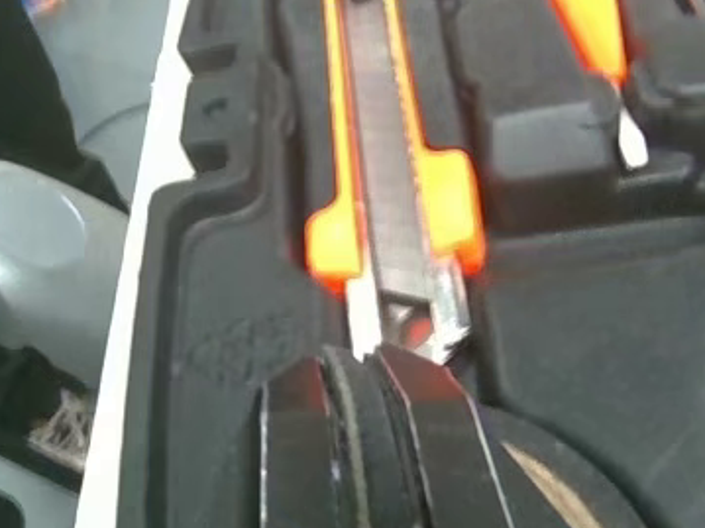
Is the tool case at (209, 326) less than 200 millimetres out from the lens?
Yes.
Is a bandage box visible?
No.
